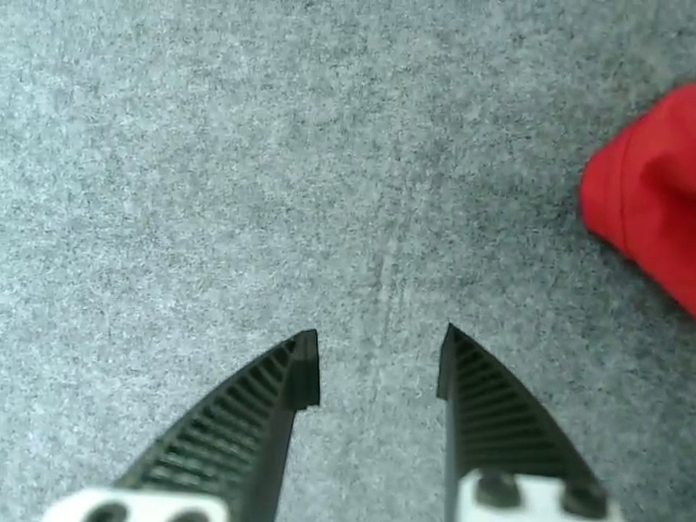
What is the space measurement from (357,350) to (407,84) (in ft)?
0.432

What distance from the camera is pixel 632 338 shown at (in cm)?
22.5

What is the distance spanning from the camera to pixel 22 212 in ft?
0.881

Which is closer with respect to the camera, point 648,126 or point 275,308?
point 648,126

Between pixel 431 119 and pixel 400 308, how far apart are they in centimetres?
9.2

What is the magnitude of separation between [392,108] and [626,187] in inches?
4.27

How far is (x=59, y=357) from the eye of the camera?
26.7cm

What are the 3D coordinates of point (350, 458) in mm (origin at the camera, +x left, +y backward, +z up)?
(-2, -244, -97)

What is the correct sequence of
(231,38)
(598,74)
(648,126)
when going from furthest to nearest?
(231,38) → (598,74) → (648,126)

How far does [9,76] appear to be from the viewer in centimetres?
26.8

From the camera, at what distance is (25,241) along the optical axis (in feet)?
0.881

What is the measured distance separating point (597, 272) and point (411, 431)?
0.114m

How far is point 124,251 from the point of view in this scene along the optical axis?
0.853 feet

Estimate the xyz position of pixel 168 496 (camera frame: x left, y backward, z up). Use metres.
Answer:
(0.028, -0.078, -0.037)

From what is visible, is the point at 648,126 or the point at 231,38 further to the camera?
the point at 231,38

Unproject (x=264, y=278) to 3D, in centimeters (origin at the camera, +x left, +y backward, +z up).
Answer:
(4.2, -24.9, -0.8)

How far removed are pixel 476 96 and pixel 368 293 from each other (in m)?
0.107

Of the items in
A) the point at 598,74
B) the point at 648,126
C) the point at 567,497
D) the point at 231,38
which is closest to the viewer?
the point at 567,497

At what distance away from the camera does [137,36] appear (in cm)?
25.7

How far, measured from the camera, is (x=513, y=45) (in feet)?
0.754

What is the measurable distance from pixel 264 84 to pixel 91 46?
98 millimetres

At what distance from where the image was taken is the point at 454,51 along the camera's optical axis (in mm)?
233
